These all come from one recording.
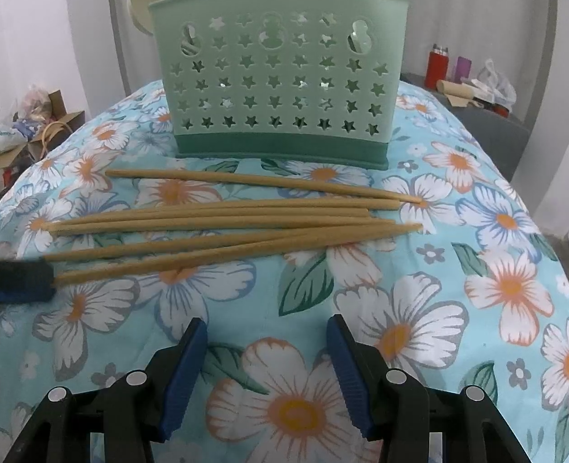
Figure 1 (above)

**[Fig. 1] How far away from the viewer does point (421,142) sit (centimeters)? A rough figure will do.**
roughly 23 centimeters

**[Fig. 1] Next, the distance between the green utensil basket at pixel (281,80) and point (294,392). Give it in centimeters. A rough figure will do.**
roughly 18 centimeters

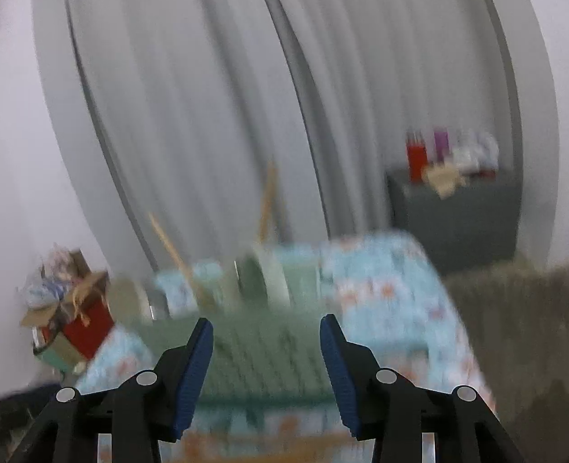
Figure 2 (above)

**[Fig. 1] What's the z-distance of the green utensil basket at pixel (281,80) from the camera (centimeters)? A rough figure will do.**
roughly 17 centimeters

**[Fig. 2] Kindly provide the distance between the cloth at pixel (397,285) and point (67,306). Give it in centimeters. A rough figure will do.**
roughly 132 centimeters

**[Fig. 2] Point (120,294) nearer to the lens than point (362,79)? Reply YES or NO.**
YES

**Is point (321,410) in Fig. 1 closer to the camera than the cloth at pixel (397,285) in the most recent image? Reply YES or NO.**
YES

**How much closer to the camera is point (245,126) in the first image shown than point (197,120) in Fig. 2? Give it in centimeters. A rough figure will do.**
91 centimeters

